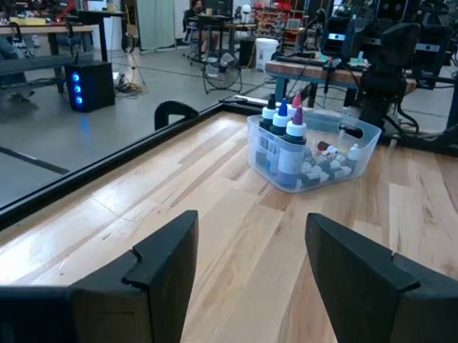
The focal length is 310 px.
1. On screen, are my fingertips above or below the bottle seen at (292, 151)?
Below
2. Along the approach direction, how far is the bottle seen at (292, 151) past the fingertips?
333 mm
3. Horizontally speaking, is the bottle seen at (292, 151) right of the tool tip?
Yes
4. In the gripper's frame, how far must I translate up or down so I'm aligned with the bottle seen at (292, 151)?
Down 66 mm
